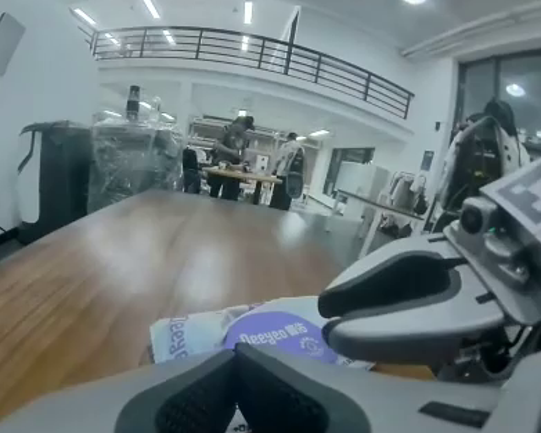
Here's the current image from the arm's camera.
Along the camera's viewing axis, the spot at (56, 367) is 3.5 inches out.
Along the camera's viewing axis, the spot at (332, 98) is 182.5 inches out.
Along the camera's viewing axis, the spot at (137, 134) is 40.4 inches out.
